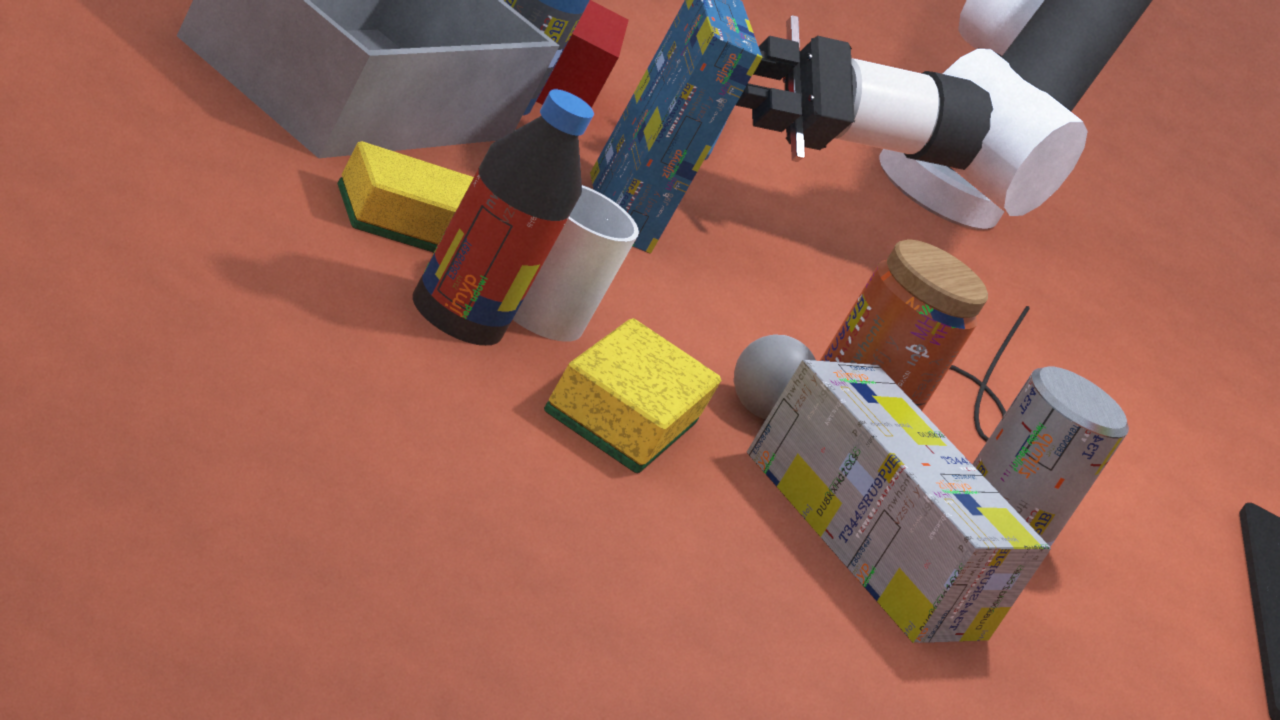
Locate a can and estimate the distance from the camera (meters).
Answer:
(1052, 447), 1.788 meters

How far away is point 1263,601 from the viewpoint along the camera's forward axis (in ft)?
6.340

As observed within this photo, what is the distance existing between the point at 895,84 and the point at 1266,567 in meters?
0.442

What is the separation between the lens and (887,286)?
5.854 ft

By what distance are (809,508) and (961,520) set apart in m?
0.115

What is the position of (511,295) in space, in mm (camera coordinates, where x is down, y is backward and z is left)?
(-40, -1694, 79)

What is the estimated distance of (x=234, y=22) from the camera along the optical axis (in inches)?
72.65

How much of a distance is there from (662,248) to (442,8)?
0.799 feet

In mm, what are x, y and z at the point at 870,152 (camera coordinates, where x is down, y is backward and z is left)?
(-178, -2362, -198)

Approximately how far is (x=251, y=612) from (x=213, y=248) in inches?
14.05

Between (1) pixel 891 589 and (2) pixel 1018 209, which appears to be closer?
(1) pixel 891 589

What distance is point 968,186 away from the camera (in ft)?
7.541

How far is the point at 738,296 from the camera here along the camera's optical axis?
6.451 ft

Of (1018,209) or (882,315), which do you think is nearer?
(882,315)

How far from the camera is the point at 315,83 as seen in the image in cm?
181.4

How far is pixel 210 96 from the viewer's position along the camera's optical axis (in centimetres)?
182.0

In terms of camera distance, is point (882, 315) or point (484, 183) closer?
point (484, 183)

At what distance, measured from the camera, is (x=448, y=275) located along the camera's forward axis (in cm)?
168.9
